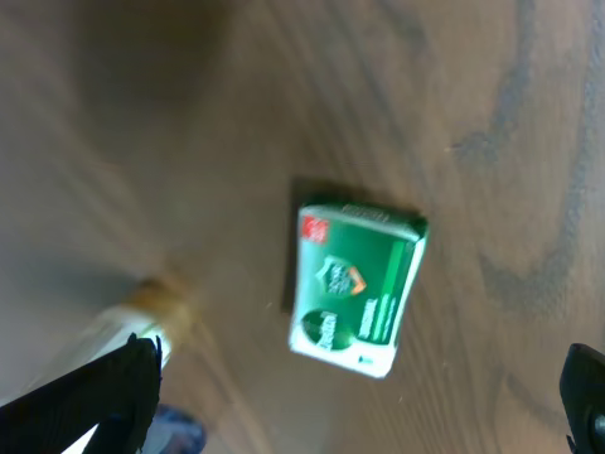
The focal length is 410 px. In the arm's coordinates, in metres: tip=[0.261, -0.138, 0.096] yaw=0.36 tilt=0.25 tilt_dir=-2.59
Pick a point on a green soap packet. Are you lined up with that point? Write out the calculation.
Green soap packet: at (361, 240)
Going straight down, the gripper lands at: (419, 196)
Error right in the picture: about -0.022 m
Error up in the picture: about -0.012 m
Picture right, in the arm's axes = (cos(yaw), sin(yaw)) = (cos(0.36), sin(0.36)) = (0.936, 0.352)
Picture up, in the arm's axes = (-sin(yaw), cos(yaw)) = (-0.352, 0.936)
Move = error right * picture right + error up * picture up = -0.022 * (0.936, 0.352) + (-0.012) * (-0.352, 0.936) = (-0.016, -0.019) m
Goal = tip + move = (0.261, -0.138) + (-0.016, -0.019) = (0.245, -0.157) m
Length of the move = sqrt((-0.016)^2 + (-0.019)^2) = 0.025 m
Lined up (within 0.02 m)? 0.025 >= 0.02, so no
